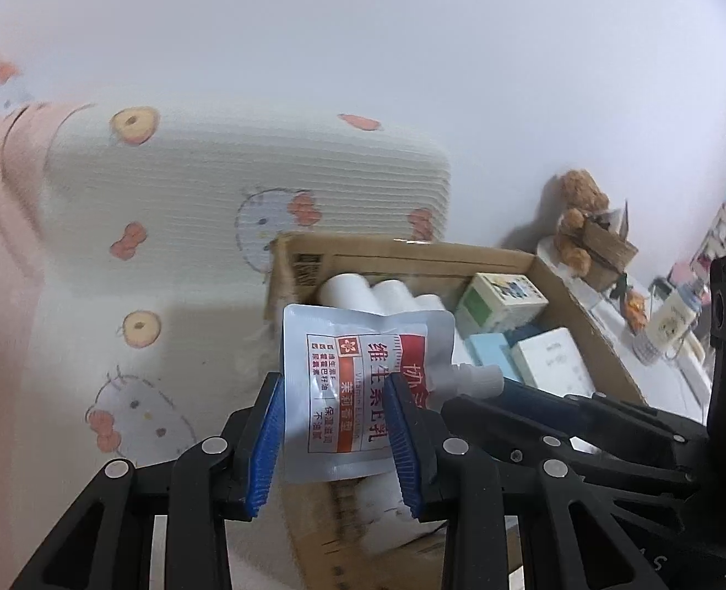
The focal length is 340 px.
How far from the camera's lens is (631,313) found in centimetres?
60.9

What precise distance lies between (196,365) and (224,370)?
1.37 inches

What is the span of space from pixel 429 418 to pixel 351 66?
0.47 meters

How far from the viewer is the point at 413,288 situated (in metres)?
0.32

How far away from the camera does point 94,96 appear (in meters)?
0.27

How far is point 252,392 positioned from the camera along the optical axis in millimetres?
358

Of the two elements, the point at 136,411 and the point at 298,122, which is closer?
the point at 136,411

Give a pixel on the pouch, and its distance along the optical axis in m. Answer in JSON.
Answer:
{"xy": [348, 391], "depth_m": 0.134}

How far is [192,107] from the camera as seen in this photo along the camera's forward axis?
304mm

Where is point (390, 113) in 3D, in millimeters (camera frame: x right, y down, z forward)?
(47, -282, 476)

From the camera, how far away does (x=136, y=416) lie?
29.1 centimetres

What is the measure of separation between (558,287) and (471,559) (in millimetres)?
356

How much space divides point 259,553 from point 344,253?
0.927 feet

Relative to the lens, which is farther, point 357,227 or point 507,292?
point 357,227

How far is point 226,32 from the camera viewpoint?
306 mm

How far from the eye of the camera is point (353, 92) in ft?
1.41

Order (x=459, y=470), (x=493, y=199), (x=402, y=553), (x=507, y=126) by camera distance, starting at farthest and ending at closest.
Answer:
(x=493, y=199) → (x=507, y=126) → (x=402, y=553) → (x=459, y=470)

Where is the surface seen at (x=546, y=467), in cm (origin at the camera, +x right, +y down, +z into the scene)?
(4.8, 4.4, 7.0)
